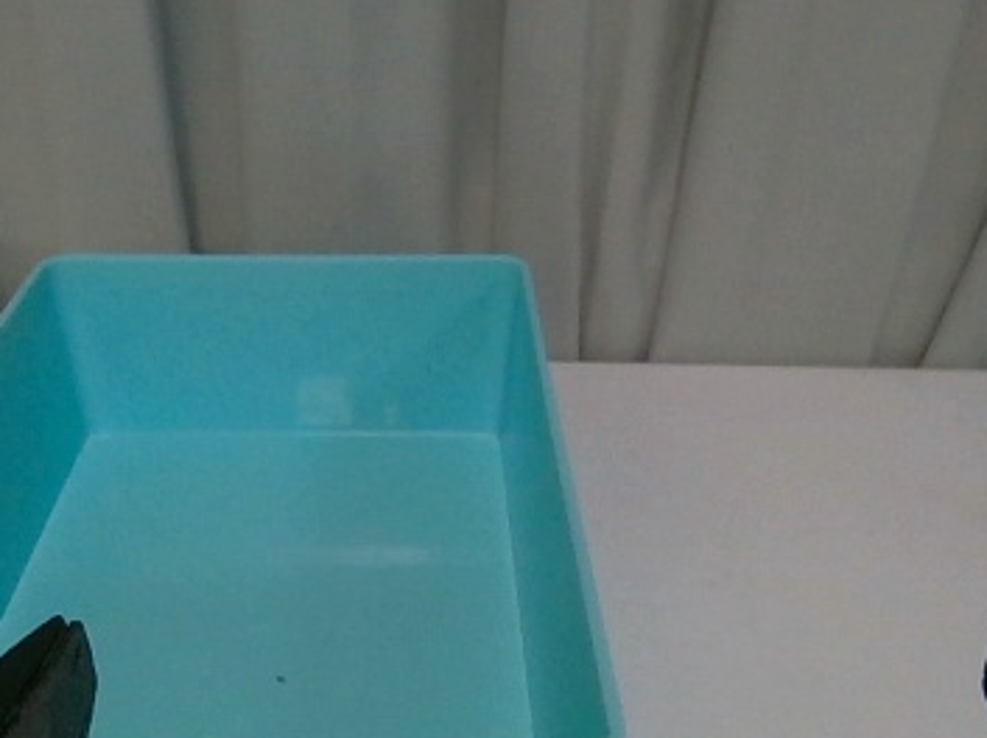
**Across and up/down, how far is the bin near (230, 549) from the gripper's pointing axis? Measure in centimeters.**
left 9.4cm, down 24.3cm

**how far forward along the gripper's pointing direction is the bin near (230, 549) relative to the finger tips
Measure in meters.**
about 0.323m

